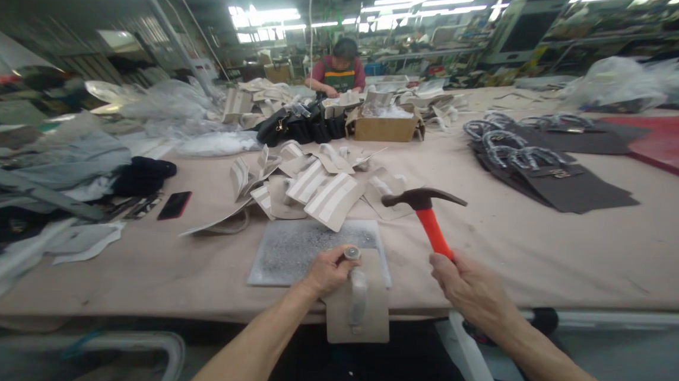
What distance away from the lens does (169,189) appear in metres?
0.655

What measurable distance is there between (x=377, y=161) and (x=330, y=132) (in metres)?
0.323

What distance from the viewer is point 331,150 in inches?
26.89

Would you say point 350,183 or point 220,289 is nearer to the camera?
point 220,289

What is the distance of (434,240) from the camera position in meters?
0.287

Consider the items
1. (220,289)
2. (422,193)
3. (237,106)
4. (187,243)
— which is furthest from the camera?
(237,106)

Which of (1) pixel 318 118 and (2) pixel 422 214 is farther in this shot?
(1) pixel 318 118

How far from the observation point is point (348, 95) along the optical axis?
1087mm

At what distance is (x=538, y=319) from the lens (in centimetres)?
41.9

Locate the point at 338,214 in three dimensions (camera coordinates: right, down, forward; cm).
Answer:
(-0.5, 8.6, 51.0)

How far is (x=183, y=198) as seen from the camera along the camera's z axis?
0.622 metres

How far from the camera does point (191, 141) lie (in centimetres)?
90.2

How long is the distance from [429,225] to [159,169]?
95.9cm

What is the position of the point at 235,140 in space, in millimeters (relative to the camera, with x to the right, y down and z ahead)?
(-519, -334, 885)

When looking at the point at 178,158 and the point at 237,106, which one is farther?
the point at 237,106

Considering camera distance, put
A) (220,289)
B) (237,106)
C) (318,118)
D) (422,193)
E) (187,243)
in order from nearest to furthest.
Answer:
(422,193) < (220,289) < (187,243) < (318,118) < (237,106)

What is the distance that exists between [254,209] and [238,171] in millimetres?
241

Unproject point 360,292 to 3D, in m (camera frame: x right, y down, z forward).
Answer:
(0.035, 0.238, 0.340)

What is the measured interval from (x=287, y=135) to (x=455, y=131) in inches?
33.57

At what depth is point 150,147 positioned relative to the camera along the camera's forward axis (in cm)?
83.2

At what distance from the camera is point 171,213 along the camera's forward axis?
22.22 inches

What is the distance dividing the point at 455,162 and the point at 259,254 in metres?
0.809

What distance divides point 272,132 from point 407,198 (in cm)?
79.2
